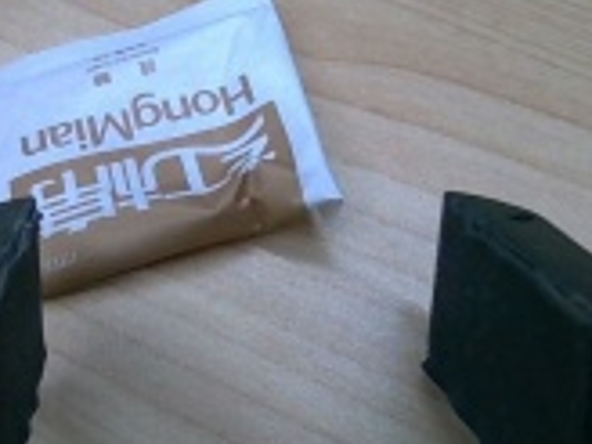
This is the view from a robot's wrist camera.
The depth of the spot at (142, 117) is 12.3 centimeters.
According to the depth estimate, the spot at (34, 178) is 11.7 centimeters from the camera.
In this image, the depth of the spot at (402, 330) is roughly 11.4 centimeters.
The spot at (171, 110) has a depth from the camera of 12.4 centimeters.
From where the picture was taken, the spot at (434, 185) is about 12.7 centimeters away.
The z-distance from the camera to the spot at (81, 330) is 11.2 centimeters.
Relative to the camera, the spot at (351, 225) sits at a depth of 12.2 centimeters.
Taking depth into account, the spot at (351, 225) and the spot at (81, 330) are 4.4 centimeters apart.
